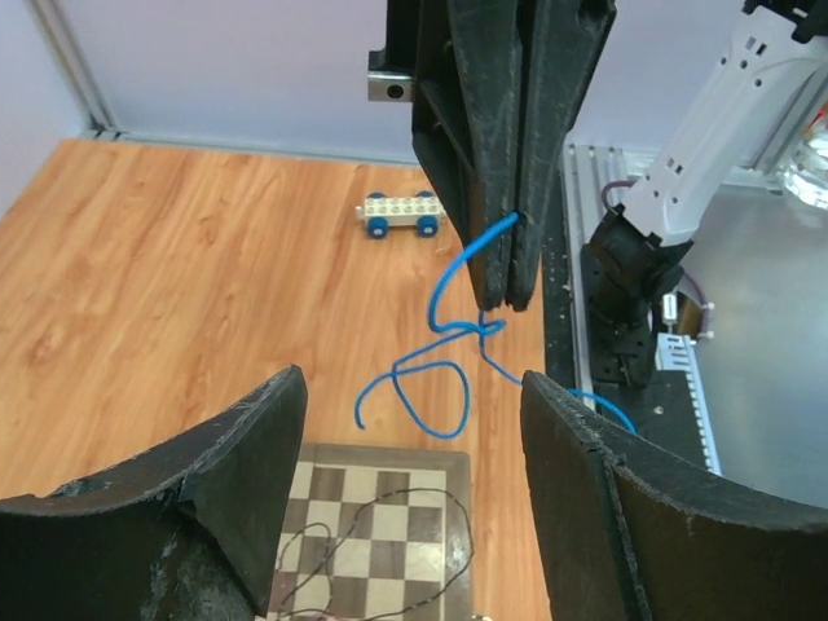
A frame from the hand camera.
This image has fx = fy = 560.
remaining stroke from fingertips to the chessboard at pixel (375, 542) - 7 centimetres
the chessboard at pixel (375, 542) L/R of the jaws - left
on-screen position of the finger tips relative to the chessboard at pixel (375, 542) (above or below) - above
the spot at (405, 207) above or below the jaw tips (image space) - above
